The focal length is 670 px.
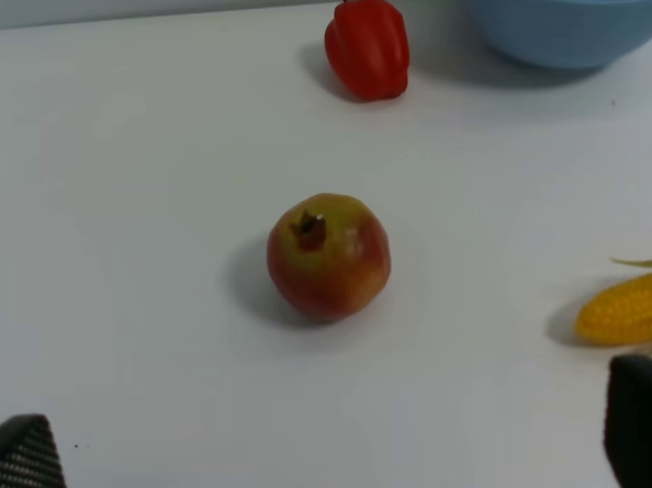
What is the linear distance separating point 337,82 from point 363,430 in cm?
31.5

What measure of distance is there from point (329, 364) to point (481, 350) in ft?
0.299

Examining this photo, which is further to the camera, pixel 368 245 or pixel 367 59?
pixel 367 59

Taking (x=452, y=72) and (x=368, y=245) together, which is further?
(x=452, y=72)

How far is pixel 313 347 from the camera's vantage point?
411mm

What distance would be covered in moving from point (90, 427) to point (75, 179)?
210 millimetres

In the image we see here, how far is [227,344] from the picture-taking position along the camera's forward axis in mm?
415

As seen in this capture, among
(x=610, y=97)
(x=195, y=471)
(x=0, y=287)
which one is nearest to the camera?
(x=195, y=471)

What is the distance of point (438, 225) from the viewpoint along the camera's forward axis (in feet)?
1.534

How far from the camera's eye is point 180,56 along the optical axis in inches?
24.02

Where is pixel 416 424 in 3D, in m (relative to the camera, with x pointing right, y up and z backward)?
(0.050, -0.101, -0.376)

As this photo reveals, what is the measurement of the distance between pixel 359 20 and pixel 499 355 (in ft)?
0.944

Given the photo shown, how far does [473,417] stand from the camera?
0.377 metres

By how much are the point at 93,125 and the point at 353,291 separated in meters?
0.296

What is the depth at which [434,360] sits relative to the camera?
401 millimetres

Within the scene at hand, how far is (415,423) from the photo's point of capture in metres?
0.377

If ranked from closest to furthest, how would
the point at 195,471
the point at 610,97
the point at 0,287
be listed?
the point at 195,471 < the point at 0,287 < the point at 610,97

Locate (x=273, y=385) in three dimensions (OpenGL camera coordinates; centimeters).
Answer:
(-3.1, -8.4, -39.6)

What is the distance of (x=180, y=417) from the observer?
1.270 feet

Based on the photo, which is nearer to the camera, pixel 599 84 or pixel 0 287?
pixel 0 287

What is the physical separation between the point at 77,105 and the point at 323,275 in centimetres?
31.7

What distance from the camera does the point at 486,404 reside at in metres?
0.382

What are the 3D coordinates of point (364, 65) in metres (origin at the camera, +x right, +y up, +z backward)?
(0.031, 0.142, -0.531)
